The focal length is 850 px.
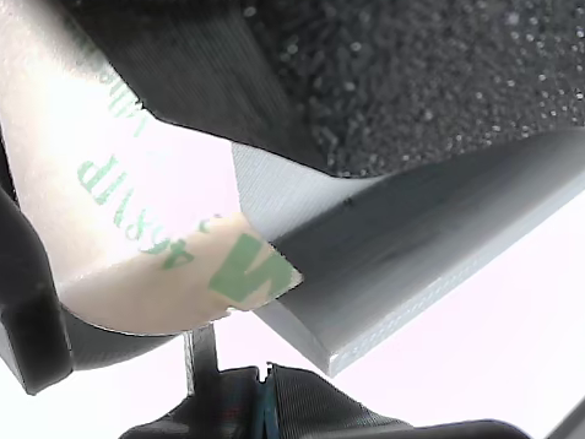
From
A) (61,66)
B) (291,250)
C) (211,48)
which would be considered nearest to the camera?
(211,48)

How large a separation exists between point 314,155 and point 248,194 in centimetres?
4.9

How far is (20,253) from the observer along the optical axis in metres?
0.076

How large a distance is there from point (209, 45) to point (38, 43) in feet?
0.092

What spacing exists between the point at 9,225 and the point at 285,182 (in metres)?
0.056

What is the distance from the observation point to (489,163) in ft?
0.501

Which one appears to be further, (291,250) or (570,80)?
(291,250)

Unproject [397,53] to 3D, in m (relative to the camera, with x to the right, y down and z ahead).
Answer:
(0.008, -0.013, 0.062)

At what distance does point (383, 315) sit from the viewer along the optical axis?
0.126 meters

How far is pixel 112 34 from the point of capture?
6.9 centimetres

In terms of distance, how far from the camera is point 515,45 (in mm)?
64

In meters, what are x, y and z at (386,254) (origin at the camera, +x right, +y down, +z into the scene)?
(0.015, 0.005, 0.133)

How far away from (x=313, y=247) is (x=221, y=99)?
64 mm

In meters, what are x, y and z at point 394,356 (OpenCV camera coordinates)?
(0.035, 0.047, 0.287)

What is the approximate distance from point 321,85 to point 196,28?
0.035 feet

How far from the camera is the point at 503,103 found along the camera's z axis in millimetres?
71

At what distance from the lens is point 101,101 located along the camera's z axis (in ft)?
0.305

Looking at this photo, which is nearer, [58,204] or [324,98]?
[324,98]

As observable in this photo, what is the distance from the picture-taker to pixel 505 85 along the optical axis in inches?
2.69

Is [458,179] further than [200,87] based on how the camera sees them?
Yes

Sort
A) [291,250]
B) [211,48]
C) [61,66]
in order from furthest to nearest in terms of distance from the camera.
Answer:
[291,250] → [61,66] → [211,48]

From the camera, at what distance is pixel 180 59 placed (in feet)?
0.224
